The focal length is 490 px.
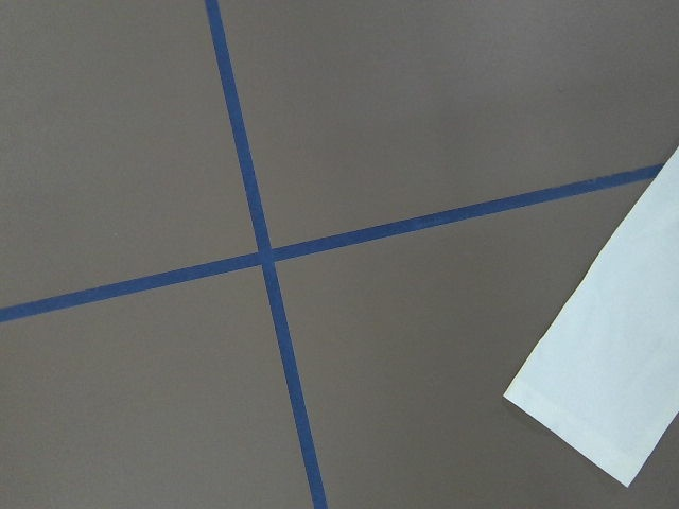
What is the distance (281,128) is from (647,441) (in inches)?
14.70

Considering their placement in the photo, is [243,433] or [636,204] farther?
[636,204]

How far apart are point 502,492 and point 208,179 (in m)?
0.326

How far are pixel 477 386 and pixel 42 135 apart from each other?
1.245ft

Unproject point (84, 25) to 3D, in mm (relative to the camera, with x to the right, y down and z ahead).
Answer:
(-195, -177, 374)

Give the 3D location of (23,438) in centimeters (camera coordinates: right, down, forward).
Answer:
(-22.9, 13.2, 35.6)

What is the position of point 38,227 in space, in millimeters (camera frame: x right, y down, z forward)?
(-223, -22, 365)

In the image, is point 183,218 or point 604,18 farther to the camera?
point 604,18

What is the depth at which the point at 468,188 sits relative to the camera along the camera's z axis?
38.6 centimetres

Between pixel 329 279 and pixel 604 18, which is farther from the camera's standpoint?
pixel 604 18

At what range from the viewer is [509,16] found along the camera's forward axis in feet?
1.296

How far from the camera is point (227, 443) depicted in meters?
0.365

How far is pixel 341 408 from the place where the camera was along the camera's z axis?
1.217 feet

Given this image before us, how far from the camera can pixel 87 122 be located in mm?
371

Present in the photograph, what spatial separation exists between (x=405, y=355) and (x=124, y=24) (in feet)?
1.089

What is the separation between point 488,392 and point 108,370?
11.21 inches

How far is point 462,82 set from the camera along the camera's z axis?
390mm

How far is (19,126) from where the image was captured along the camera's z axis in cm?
36.8

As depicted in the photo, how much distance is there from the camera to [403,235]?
1.249 feet

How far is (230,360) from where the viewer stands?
0.368 meters

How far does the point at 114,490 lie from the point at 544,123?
430mm
